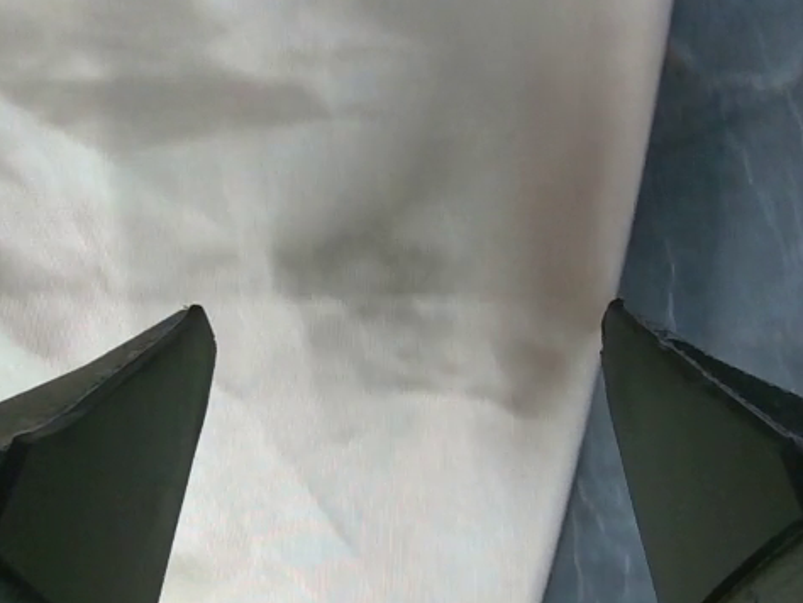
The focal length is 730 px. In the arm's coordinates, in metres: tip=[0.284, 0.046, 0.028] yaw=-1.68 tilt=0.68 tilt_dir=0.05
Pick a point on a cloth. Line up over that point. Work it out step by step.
Cloth: pixel (129, 77)
Going straight down, the gripper lands at: (419, 291)
Error right in the image ≈ -0.067 m
Error up in the image ≈ 0.049 m
Image right, in the arm's axes = (cos(yaw), sin(yaw)) = (cos(-1.68), sin(-1.68)) = (-0.109, -0.994)
Image up, in the arm's axes = (-sin(yaw), cos(yaw)) = (0.994, -0.109)
Move = error right × image right + error up × image up = -0.067 × (-0.109, -0.994) + 0.049 × (0.994, -0.109) = (0.056, 0.061) m
New position = tip + move = (0.284, 0.046) + (0.056, 0.061) = (0.340, 0.107) m
Length of the move = √(0.056² + 0.061²) = 0.083 m
Already lined up (within 0.02 m)? 0.083 ≥ 0.02, so no
